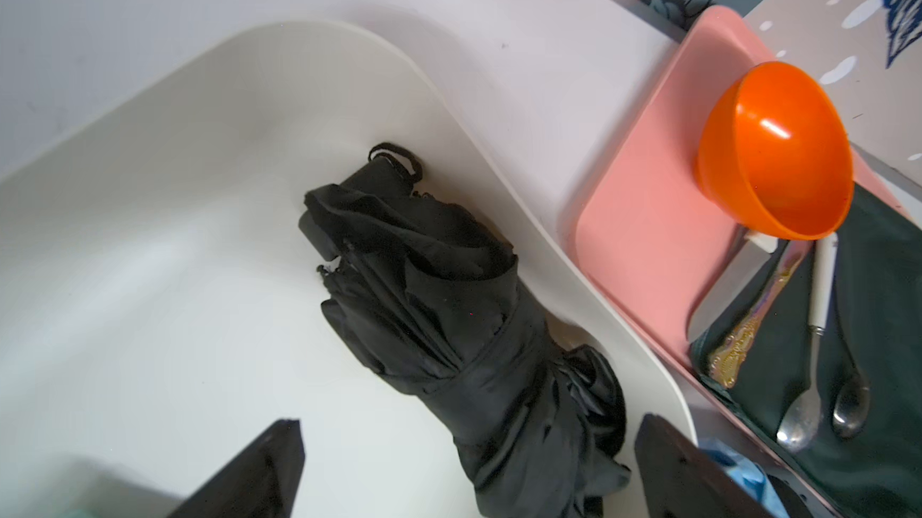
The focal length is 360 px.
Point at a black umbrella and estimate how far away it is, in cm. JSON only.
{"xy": [432, 311], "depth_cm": 14.3}
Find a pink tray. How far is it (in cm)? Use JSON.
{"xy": [652, 235], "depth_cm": 25.7}
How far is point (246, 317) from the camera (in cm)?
17.5
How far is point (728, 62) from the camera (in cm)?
30.6
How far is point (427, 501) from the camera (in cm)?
18.7
